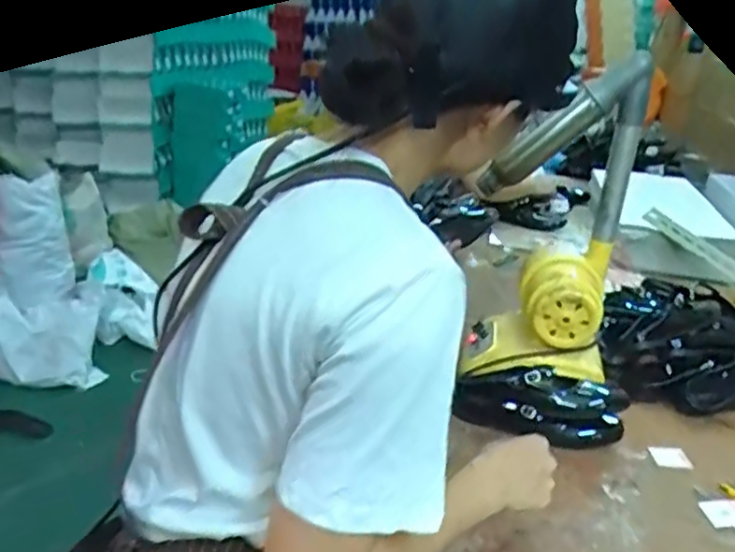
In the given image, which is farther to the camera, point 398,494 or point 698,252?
point 698,252

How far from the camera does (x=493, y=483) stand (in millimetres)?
602

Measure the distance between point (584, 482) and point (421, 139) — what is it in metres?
0.531

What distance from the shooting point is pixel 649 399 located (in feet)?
3.247

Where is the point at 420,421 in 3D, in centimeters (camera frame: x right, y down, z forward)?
(3.9, 10.6, 45.7)

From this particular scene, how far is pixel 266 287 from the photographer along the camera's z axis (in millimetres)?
471

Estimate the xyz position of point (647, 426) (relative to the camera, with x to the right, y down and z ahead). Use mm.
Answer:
(421, 225, 939)

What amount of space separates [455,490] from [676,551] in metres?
0.325

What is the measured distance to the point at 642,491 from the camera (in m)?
0.813

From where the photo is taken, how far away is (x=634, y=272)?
137.5 centimetres

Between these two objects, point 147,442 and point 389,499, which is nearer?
point 389,499

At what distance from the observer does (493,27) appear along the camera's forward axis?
51.5 centimetres

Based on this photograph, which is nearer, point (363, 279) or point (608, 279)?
point (363, 279)

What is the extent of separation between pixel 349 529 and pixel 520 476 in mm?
246

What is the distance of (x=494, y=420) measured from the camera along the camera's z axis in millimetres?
912

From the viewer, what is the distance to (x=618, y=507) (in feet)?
2.556

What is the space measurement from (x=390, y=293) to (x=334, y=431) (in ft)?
0.344

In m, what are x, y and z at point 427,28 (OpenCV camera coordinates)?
(0.048, -0.199, 0.503)

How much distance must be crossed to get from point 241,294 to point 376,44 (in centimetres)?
22.4

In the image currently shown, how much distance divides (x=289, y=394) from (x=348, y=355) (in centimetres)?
7.5

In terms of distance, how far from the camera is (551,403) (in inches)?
32.95

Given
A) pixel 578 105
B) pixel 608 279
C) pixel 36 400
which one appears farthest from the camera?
pixel 36 400

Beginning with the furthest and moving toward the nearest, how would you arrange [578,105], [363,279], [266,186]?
[578,105] > [266,186] > [363,279]
